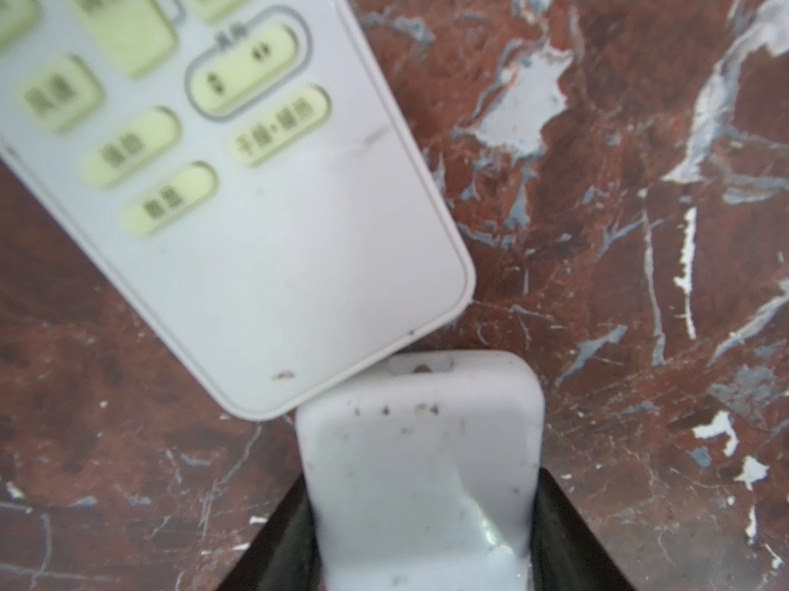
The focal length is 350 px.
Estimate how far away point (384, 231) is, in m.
0.06
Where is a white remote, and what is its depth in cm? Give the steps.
Position in the image: (186, 109)
Edge pixels: (60, 222), (369, 50)
Size in the image = √((369 - 60)² + (222 - 50)²) = 354 px
Physical size ≈ 5.5 cm
Distance = focal length × physical size / size in the image = 350 × 5.5 / 354 = 5.4 cm
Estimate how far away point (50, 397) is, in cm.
8.3
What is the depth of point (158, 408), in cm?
8.6
